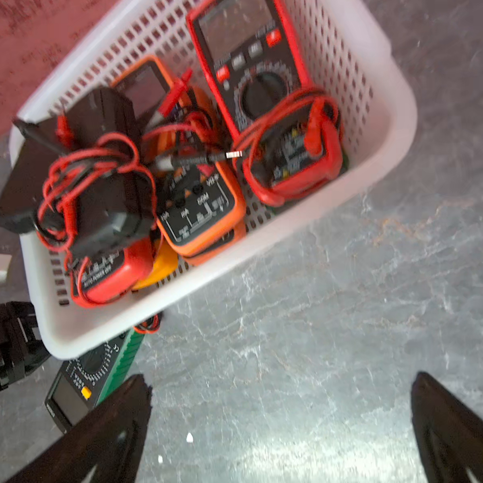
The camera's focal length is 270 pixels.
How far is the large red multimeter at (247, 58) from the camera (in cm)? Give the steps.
True span ≈ 7.8 cm
Endpoints: (205, 74), (296, 40)
Span in pixels = √((296 - 205)² + (74 - 40)²) = 97 px
Depth = focal length · true span / span in pixels = 270 · 7.8 / 97 = 21.7 cm
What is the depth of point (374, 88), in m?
0.172
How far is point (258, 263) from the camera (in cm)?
29.4
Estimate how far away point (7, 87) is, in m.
0.448
